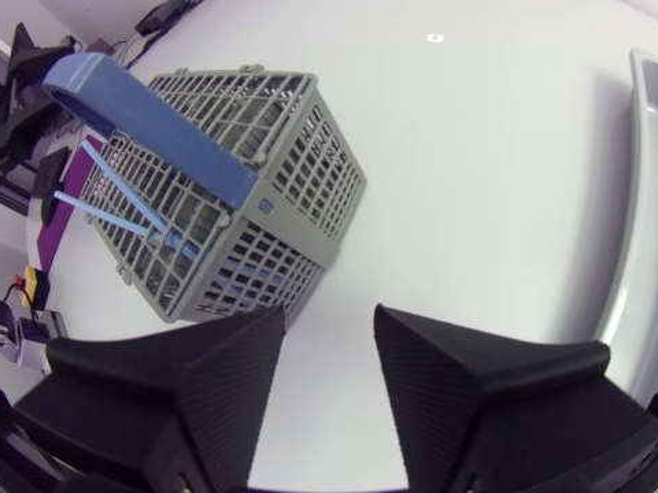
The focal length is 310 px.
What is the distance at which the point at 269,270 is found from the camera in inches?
7.09

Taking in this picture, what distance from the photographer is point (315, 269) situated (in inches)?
8.78

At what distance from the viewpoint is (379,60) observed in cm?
29.6

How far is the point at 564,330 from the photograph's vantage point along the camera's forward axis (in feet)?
0.528

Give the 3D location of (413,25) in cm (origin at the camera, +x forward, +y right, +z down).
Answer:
(29.9, 10.2, -26.7)

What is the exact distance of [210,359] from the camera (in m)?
0.066

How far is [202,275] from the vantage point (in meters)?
0.136

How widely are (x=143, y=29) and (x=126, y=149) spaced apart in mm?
1004

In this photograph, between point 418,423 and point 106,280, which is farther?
point 106,280

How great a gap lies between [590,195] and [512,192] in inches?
2.74

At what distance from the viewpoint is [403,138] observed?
9.98 inches

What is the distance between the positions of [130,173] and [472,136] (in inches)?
10.63

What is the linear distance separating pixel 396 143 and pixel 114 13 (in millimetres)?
1758

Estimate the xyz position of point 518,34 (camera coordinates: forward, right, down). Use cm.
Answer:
(24.0, 21.3, -23.4)

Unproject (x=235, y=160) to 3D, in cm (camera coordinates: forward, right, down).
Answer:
(13.0, -4.2, -3.7)

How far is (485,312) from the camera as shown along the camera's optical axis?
18.8 centimetres

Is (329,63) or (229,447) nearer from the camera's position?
(229,447)

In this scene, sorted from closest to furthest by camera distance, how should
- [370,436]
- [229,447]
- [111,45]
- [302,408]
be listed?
[229,447]
[370,436]
[302,408]
[111,45]

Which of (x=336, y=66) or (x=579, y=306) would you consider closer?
(x=579, y=306)

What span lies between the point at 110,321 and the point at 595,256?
52.4 cm

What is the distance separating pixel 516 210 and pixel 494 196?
2.0 centimetres

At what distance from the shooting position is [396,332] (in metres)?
0.104

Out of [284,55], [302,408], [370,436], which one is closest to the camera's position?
[370,436]
